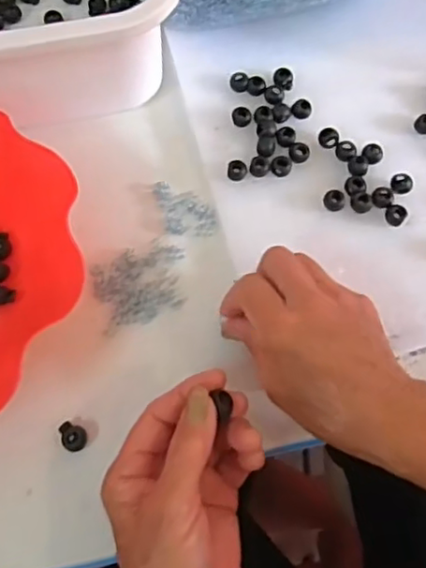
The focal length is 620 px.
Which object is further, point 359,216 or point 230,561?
point 359,216

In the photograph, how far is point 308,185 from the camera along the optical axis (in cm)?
45.1

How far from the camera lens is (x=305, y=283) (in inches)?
14.48

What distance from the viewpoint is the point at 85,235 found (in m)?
0.45

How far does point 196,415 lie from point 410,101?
0.978ft

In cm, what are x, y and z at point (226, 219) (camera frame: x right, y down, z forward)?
(1.0, -4.9, 45.1)

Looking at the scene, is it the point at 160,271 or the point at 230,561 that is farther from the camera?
the point at 160,271

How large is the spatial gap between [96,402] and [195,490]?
4.42 inches

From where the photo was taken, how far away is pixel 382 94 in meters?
0.48

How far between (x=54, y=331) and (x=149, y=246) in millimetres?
87

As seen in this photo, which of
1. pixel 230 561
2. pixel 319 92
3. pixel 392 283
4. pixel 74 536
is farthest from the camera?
pixel 319 92

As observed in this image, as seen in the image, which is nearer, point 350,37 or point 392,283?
point 392,283

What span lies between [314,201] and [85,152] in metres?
0.18

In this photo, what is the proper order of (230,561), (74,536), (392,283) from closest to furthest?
(230,561), (74,536), (392,283)

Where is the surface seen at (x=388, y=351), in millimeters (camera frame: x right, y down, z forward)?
(101, 37, 360)

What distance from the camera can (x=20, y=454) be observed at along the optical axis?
40.7cm

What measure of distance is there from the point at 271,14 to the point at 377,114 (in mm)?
122

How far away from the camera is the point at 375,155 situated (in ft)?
1.48

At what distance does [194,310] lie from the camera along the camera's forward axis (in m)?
0.43

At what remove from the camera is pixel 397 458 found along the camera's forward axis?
336 millimetres

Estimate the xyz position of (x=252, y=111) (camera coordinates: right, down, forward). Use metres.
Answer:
(0.030, -0.134, 0.462)

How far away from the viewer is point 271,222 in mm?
446

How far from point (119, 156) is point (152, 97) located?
56 millimetres
